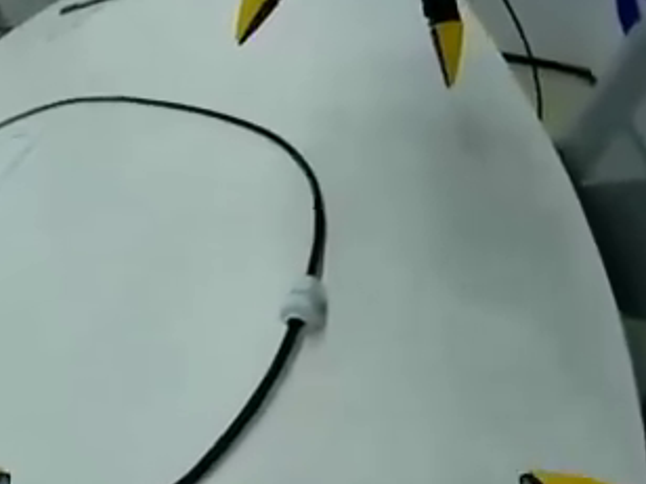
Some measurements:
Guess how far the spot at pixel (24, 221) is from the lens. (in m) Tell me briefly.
The spot at pixel (24, 221) lies at roughly 0.334 metres from the camera.
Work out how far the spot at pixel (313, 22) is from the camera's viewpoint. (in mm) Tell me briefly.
The spot at pixel (313, 22) is at a depth of 633 millimetres.
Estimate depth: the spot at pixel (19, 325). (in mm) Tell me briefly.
The camera sees the spot at pixel (19, 325) at a depth of 256 millimetres.
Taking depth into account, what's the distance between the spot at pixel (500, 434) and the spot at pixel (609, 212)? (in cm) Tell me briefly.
distance from the spot at pixel (500, 434) to the spot at pixel (609, 212) is roughly 24.3 centimetres
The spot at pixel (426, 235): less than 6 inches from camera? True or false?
False
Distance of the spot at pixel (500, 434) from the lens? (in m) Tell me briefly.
The camera sees the spot at pixel (500, 434) at a depth of 0.205 metres.
